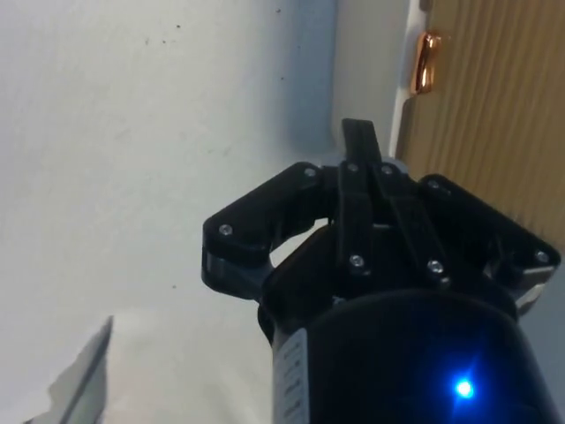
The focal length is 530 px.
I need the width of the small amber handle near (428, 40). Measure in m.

0.014

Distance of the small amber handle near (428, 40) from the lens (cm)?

36.2

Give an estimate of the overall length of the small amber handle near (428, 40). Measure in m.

0.043

